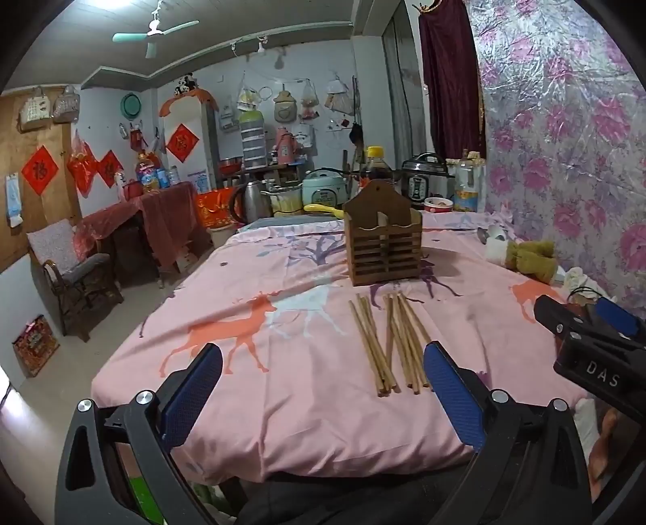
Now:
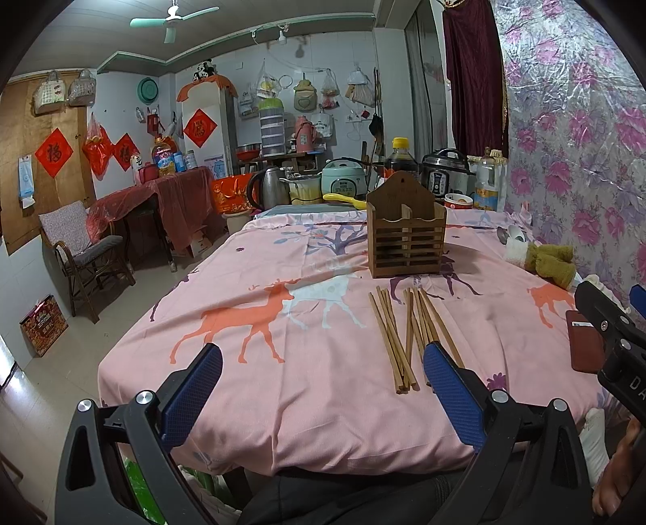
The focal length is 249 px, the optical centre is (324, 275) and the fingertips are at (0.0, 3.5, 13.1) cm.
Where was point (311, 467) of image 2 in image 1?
[298, 471]
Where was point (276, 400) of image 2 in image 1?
[261, 408]
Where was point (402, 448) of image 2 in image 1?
[385, 448]
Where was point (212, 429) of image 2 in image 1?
[203, 438]
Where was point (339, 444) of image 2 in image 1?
[323, 447]
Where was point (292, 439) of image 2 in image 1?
[278, 444]
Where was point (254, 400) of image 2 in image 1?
[241, 409]
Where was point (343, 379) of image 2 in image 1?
[325, 385]
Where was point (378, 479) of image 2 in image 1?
[364, 480]
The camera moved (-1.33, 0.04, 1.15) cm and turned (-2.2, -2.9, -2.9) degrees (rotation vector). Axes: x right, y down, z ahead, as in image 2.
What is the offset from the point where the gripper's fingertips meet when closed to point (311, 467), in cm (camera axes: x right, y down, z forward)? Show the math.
Same point in image 1: (298, 471)
Lens distortion: too large to triangulate
Depth ≈ 19.4 cm
Right of the camera ≈ -1.3 cm
Down from the camera ≈ 19.2 cm
Offset = (right, down, depth) - fingertips = (-1.3, 19.2, 19.4) - (0.0, 3.5, 13.1) = (-1.3, 15.7, 6.3) cm
Between the fingers? no
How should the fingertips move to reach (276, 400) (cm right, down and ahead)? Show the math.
Same point in image 1: (261, 408)
Lens distortion: too large to triangulate
Depth ≈ 24.9 cm
Right of the camera ≈ -5.3 cm
Down from the camera ≈ 14.0 cm
Offset = (right, down, depth) - fingertips = (-5.3, 14.0, 24.9) - (0.0, 3.5, 13.1) = (-5.3, 10.5, 11.8) cm
Between the fingers? no
